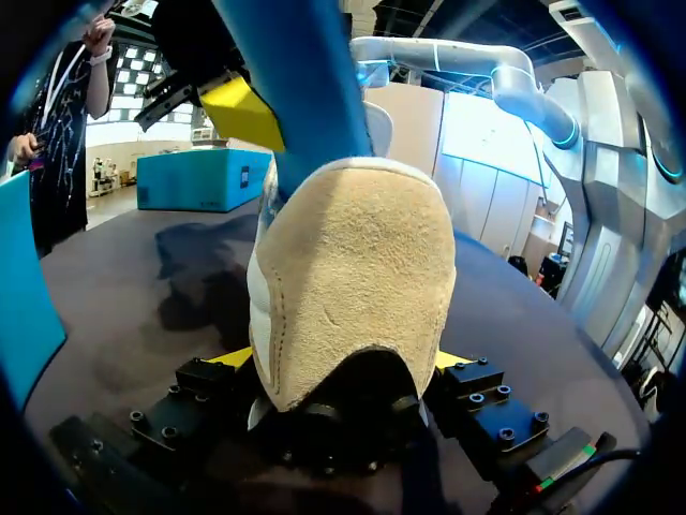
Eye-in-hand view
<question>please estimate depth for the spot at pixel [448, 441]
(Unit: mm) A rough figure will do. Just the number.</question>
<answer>86</answer>
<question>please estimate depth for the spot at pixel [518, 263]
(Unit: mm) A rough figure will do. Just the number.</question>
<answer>2007</answer>
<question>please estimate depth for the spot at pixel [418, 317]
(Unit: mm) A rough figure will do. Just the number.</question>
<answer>66</answer>
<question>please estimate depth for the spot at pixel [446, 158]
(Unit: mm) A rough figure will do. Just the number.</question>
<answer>1920</answer>
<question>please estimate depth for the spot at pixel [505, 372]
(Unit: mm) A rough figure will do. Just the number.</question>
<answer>137</answer>
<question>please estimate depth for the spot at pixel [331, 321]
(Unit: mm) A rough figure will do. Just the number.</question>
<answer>62</answer>
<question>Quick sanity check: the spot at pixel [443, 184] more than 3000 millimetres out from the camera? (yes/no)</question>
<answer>No</answer>
